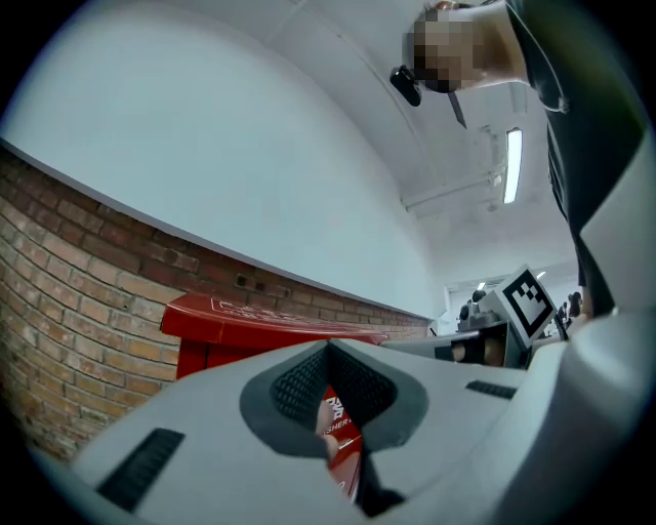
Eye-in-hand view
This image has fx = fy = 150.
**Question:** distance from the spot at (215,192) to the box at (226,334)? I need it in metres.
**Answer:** 0.44 metres.

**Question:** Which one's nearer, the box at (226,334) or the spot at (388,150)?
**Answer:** The box at (226,334).

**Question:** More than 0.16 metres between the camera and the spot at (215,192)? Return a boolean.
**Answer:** True

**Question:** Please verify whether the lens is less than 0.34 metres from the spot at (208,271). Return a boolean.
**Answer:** False

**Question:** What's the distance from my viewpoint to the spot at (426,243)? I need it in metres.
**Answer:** 2.88 metres.

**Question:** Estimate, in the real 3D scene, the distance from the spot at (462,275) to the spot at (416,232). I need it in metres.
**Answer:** 1.54 metres.

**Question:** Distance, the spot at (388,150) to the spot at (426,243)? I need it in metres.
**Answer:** 2.11 metres.

